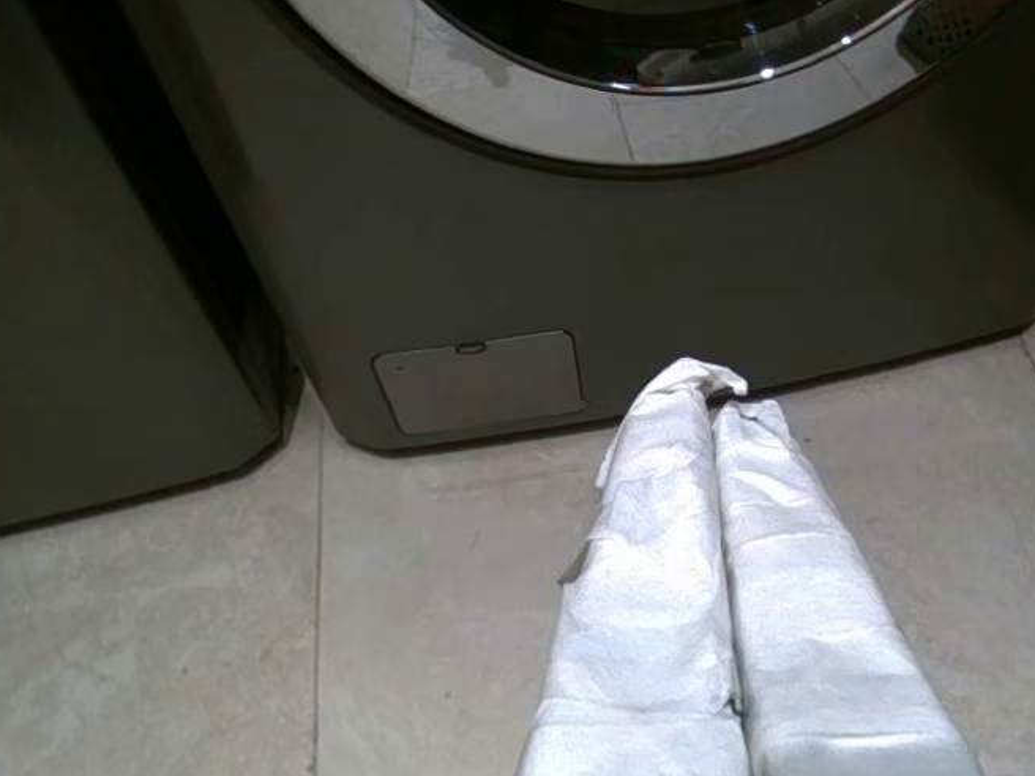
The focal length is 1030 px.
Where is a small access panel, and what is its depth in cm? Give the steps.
Pixel: (477, 380)
Endpoints: (387, 401), (577, 375)
Span in the image = √((577 - 387)² + (401 - 375)²) = 192 px
Physical span ≈ 16.0 cm
Depth = focal length · physical span / span in the image = 1030 · 16.0 / 192 = 85.8 cm
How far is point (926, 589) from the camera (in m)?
0.837
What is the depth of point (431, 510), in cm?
90.3
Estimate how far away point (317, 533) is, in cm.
89.6
